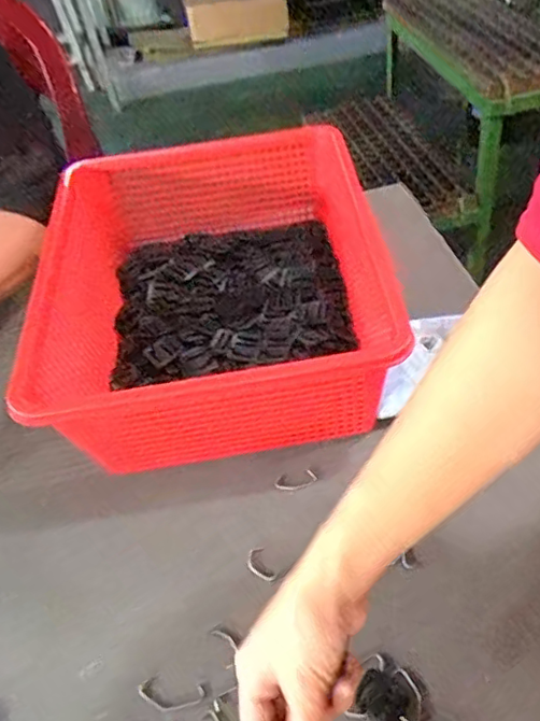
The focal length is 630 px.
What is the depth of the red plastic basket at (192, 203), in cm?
63.0
